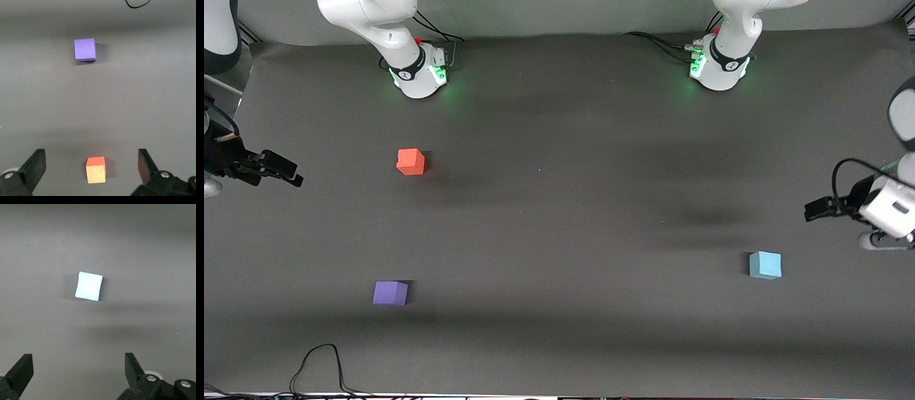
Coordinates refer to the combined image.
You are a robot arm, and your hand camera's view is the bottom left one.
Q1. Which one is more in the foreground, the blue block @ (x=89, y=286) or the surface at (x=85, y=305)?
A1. The blue block @ (x=89, y=286).

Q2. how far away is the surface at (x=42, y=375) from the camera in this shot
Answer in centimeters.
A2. Roughly 48.7 cm.

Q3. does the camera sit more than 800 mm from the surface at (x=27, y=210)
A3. No.

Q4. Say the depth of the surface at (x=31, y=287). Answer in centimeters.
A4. Roughly 43.9 cm.

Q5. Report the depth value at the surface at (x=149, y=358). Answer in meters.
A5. Roughly 0.489 m.

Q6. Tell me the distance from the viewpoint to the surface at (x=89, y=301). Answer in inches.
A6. Roughly 17.8 in.

